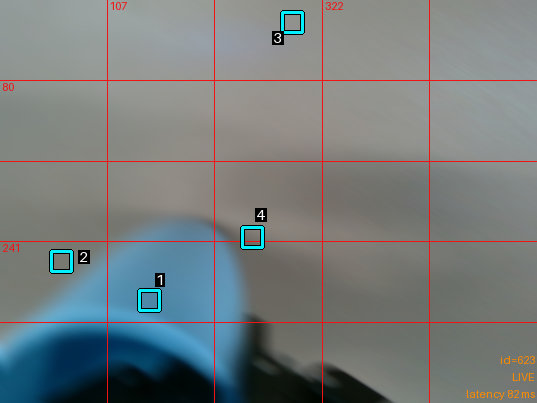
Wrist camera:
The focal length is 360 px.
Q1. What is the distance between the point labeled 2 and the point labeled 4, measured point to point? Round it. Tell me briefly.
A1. It's about 4 inches.

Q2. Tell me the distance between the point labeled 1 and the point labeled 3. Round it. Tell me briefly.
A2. roughly 5 inches

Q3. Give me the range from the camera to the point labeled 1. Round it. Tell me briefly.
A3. It's 4 inches away.

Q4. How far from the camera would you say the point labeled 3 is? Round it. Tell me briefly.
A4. That's 7 inches.

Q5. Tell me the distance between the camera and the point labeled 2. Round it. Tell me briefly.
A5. That's 8 inches.

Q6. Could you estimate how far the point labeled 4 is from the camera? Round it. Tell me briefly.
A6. It's about 8 inches away.

